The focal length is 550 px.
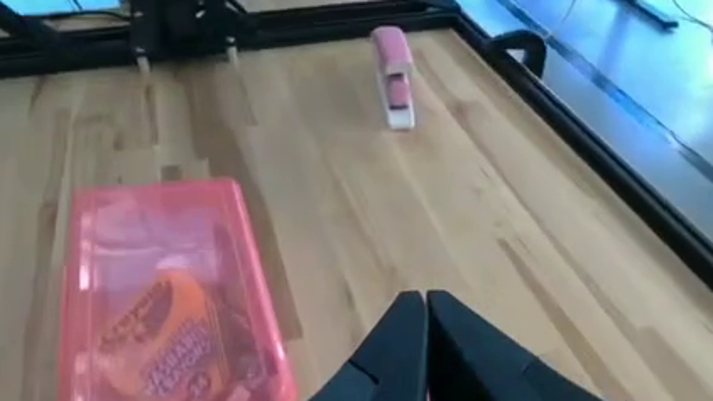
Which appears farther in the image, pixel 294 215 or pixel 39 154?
pixel 39 154

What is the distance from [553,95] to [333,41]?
30.8cm

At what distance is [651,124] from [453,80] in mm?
2083

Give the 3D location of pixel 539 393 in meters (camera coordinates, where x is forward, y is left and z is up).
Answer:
(0.064, -0.022, -0.023)

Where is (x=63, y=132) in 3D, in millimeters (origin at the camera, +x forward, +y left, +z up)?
(578, 304, 70)

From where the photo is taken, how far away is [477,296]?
1.383 feet

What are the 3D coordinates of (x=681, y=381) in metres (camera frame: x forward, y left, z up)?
(0.366, -0.226, -0.126)

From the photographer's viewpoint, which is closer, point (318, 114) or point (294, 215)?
point (294, 215)

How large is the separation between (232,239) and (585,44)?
9.820 ft

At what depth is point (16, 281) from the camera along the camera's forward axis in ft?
1.387

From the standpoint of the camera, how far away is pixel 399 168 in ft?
1.781

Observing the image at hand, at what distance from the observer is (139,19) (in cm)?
67.5

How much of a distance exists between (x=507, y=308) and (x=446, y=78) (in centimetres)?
36.2

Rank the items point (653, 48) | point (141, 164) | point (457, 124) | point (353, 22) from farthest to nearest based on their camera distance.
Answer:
point (653, 48)
point (353, 22)
point (457, 124)
point (141, 164)

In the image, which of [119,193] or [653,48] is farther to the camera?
[653,48]

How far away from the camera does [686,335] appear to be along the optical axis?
1.297 ft

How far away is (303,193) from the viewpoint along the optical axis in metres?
0.510

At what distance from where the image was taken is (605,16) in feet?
10.705

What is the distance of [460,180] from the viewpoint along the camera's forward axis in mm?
531

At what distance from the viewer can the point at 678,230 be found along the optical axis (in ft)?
1.507

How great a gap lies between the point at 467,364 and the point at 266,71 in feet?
2.149

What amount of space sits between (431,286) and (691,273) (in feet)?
0.726

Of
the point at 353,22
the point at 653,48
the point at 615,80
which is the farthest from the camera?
the point at 653,48
